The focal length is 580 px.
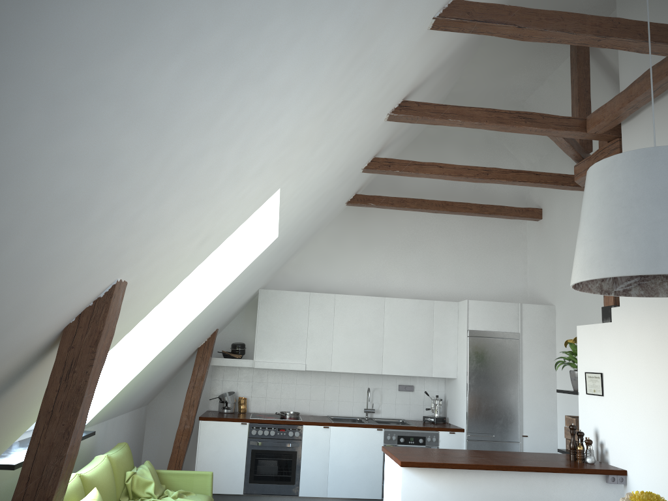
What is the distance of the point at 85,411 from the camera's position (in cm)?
232

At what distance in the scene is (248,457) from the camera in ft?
20.2

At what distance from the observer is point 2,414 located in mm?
2520

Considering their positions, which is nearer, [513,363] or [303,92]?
[303,92]

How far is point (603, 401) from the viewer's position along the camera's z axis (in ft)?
15.0

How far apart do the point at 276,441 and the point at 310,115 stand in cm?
443

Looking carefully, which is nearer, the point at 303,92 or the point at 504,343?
the point at 303,92

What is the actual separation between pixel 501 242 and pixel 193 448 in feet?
15.3

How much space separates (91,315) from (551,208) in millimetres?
6066

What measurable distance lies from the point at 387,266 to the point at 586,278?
17.0 feet

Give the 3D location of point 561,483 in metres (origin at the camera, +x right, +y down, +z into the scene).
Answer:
(1.65, 1.69, 4.20)

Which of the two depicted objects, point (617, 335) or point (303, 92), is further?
point (617, 335)

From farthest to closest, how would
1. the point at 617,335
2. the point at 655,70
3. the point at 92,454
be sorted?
1. the point at 92,454
2. the point at 617,335
3. the point at 655,70

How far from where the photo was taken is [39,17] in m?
0.97

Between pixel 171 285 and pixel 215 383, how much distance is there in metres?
4.10

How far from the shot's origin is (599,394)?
182 inches

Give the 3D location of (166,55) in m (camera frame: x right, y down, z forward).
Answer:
(-0.39, -0.46, 1.37)

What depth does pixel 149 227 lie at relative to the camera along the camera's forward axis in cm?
218

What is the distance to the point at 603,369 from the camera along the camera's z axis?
4617 mm

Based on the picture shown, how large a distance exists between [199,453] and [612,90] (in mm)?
5645

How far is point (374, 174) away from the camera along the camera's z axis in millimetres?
7194

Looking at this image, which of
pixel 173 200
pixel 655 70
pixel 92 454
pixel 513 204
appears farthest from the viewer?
pixel 513 204

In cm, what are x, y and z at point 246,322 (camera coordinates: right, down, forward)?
(-109, 89, 716)
